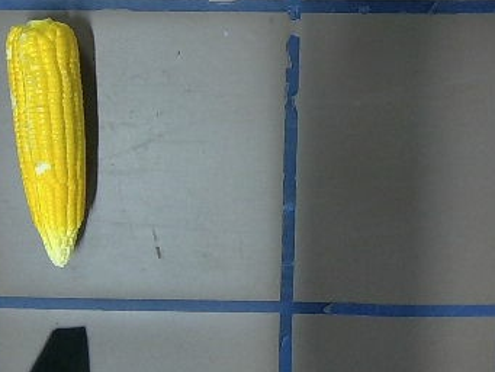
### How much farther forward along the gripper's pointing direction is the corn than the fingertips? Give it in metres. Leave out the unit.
0.318

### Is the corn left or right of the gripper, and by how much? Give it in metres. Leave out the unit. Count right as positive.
-0.146

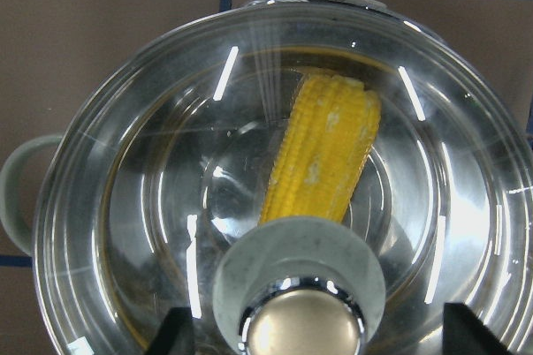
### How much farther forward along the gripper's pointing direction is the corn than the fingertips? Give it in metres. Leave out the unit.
0.072

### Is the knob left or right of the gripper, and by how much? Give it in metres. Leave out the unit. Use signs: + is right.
-0.007

